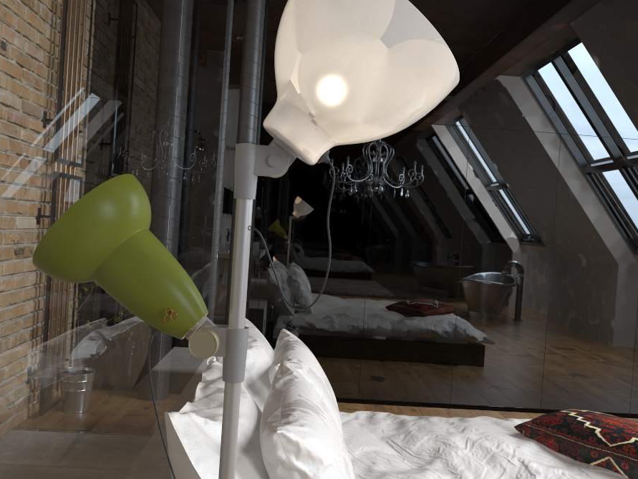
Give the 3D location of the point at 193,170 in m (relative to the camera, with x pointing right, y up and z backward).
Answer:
(-0.51, 0.28, -2.57)

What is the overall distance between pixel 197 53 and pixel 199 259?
0.92 m

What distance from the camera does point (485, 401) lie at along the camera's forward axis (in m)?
4.54

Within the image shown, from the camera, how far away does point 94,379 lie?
1433mm

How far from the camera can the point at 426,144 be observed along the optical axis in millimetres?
4484

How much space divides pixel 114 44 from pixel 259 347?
131cm

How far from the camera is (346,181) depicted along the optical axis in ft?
14.7

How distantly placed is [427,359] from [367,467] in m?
2.41

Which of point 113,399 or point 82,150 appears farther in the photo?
point 113,399

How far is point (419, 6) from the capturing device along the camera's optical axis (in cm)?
446

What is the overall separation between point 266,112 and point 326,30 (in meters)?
3.74

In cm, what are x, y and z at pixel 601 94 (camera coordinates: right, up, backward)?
(202, 104, -452)

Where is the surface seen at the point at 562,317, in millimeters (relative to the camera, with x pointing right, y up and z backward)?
(1752, -562, -4548)

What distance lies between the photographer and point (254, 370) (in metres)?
2.24

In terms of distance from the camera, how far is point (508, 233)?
452 cm

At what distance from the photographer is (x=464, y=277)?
4.52 metres

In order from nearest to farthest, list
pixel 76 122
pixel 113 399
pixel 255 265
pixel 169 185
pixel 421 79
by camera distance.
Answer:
pixel 421 79 → pixel 76 122 → pixel 113 399 → pixel 169 185 → pixel 255 265

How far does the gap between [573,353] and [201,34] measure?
11.4 ft

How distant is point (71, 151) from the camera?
1.19 metres

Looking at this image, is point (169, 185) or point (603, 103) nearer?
point (169, 185)

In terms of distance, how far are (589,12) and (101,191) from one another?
4.57m

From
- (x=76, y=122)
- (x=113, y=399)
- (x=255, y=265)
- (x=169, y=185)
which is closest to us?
(x=76, y=122)

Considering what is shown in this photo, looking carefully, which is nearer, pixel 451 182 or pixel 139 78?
pixel 139 78
